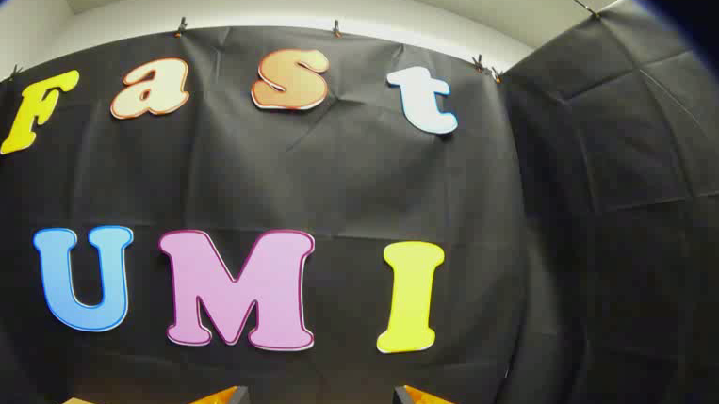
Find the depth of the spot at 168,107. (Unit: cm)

65.8 cm

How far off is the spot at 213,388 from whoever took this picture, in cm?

55.5 cm

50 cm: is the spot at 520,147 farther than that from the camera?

yep

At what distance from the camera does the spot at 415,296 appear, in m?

0.710 m

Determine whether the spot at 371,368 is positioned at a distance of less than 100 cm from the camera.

yep

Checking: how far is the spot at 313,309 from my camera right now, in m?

0.644 m

